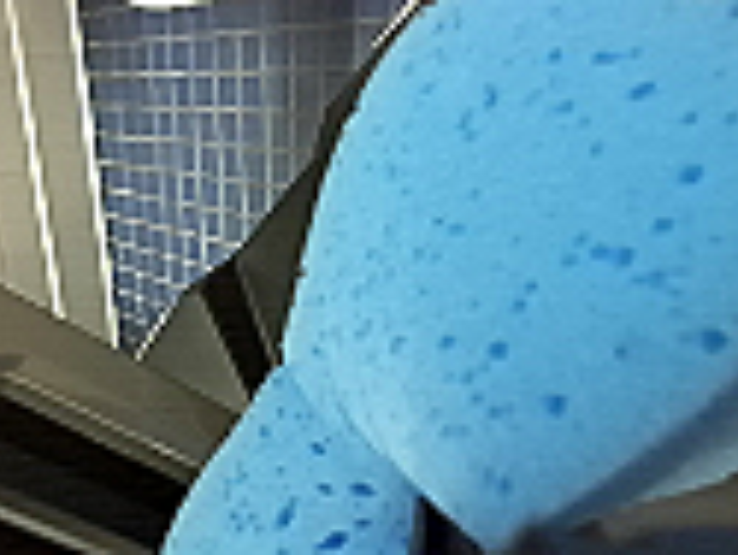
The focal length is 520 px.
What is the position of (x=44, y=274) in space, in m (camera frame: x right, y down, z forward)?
(-0.640, -0.006, 1.021)

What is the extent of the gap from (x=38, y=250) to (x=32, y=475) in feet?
3.145

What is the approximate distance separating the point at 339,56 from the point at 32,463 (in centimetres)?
58.3

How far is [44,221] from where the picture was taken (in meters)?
1.005

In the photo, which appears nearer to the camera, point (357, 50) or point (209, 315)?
point (209, 315)

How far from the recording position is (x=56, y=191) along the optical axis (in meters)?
1.017

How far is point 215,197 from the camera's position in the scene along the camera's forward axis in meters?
0.863

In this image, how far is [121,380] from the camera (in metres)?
0.236

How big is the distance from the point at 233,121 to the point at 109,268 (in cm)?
53.1

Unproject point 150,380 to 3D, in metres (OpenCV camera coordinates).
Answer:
(-0.103, 0.049, 0.243)

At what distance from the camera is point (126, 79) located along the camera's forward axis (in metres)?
0.933

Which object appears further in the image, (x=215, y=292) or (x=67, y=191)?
(x=67, y=191)

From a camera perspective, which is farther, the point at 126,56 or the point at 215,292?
the point at 126,56

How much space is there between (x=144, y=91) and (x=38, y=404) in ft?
2.697

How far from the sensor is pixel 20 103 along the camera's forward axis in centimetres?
94.2

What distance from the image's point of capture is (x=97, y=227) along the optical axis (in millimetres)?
1097

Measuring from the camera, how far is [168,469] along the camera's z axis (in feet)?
0.798
